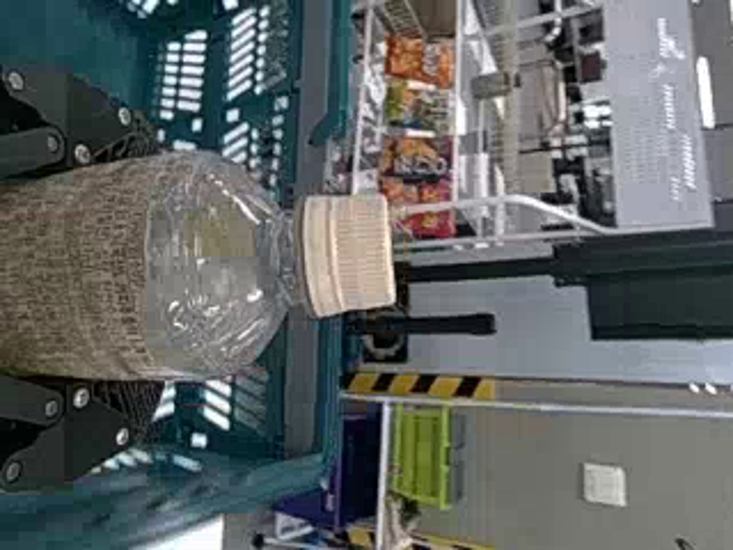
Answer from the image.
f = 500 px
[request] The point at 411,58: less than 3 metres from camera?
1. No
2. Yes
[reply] 2.
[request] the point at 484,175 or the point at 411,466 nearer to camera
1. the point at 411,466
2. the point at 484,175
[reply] 2.
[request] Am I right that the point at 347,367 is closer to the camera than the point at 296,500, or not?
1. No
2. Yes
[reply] 1.
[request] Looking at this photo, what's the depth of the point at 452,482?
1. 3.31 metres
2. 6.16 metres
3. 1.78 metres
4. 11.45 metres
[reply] 3.
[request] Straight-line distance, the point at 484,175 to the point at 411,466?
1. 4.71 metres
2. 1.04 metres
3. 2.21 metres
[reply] 2.
